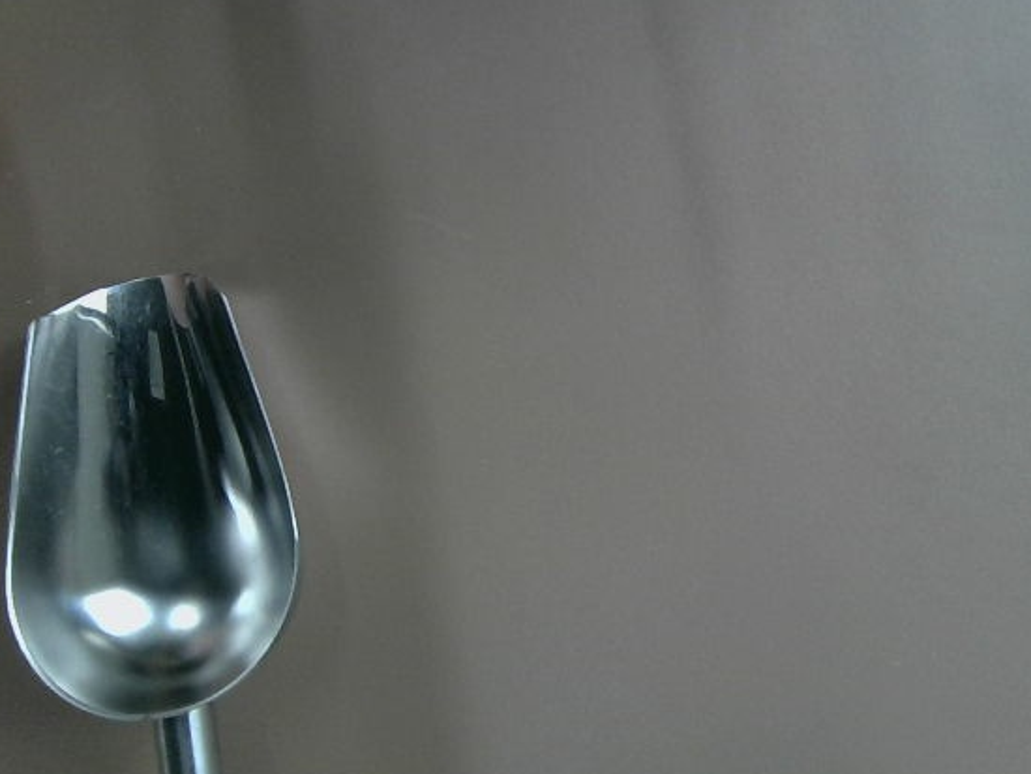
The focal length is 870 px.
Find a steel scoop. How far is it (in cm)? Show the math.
Position in the image: (150, 529)
Opposite edges: (151, 278), (151, 716)
Apparent size = 716 - 278 = 438 px
Physical size ≈ 14.8 cm
Distance from the camera = focal length × physical size / apparent size = 870 × 14.8 / 438 = 29.4 cm
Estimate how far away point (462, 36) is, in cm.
31.9
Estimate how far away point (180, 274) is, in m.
0.311
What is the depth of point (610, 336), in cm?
32.4
